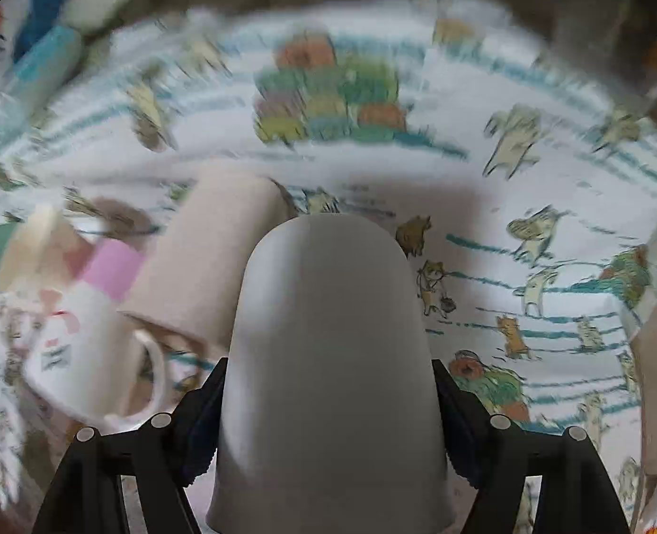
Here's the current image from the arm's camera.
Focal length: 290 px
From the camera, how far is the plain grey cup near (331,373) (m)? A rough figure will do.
0.08 meters.

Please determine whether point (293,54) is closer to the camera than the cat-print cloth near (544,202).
Yes.

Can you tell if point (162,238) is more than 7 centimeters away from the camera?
Yes.

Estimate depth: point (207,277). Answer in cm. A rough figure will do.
13 centimeters.

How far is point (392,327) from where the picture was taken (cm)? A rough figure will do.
10 centimeters.

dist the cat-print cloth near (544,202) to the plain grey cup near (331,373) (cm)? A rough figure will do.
17 centimeters.

